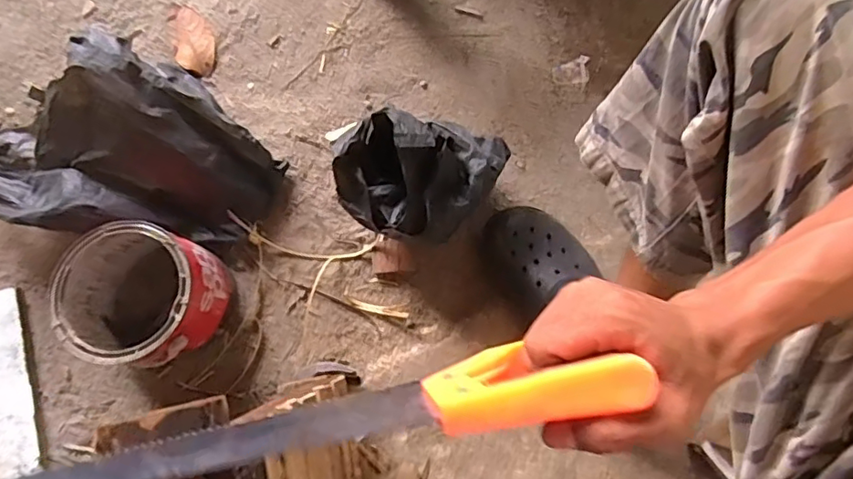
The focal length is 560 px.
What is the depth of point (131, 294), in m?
0.616
